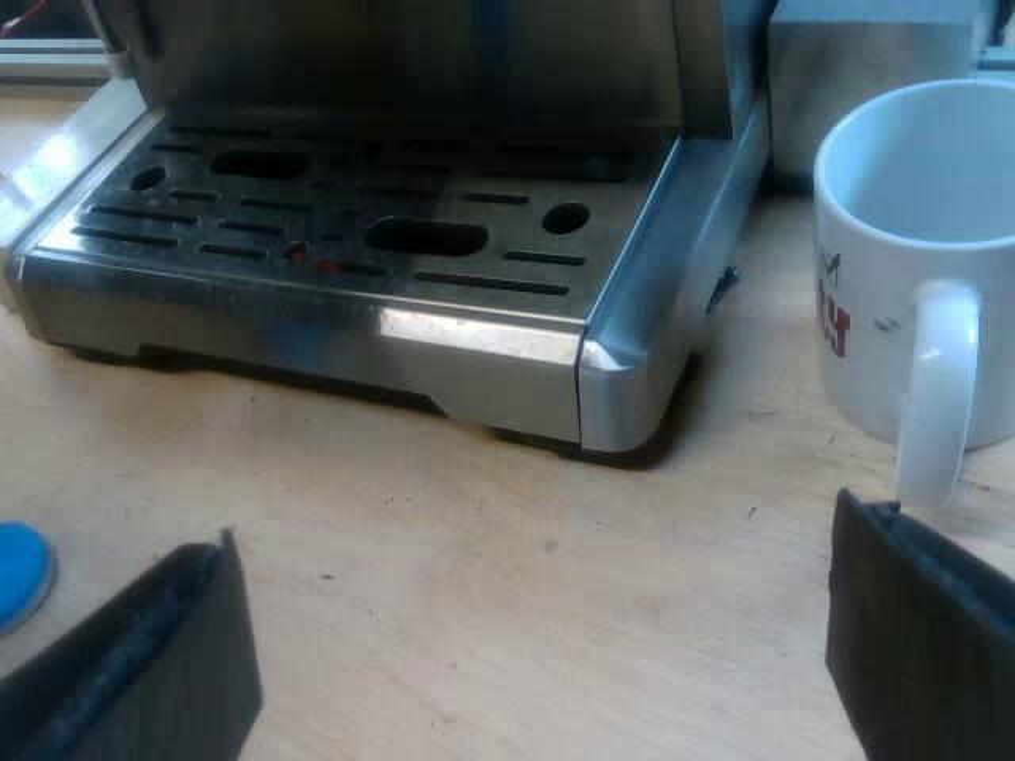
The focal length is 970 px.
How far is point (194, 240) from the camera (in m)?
0.420
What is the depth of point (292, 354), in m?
0.392
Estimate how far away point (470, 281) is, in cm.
37.0
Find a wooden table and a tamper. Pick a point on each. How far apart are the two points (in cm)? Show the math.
Wooden table: pixel (476, 555), depth ≈ 35.8 cm
Tamper: pixel (16, 574), depth ≈ 37.9 cm
Difference in the image plane ≈ 17.9 cm
Depth difference = 37.9 - 35.8 = 2.1 cm
Straight-line distance = √(difference in the image plane² + depth difference²) = √(17.9² + 2.1²) = 18.0 cm
